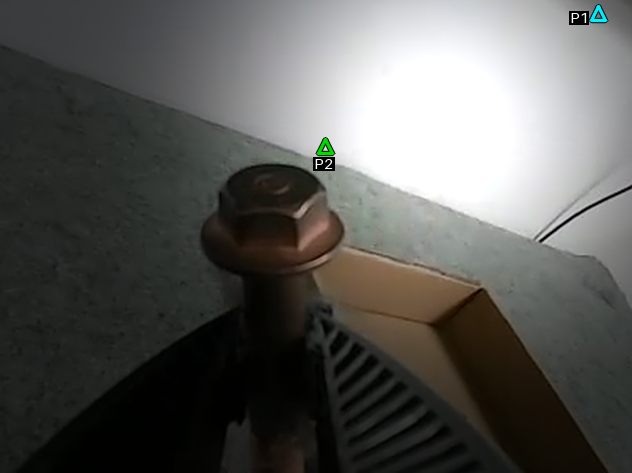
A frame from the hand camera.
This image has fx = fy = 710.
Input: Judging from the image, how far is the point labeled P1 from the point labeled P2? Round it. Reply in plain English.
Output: The 3D distance between the point labeled P1 and the point labeled P2 comes to 10 inches.
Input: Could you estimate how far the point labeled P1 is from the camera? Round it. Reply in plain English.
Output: In this image, the depth of the point labeled P1 is roughly 23 inches.
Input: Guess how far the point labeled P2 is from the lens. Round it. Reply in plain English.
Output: The camera is separated from the point labeled P2 by 23 inches.
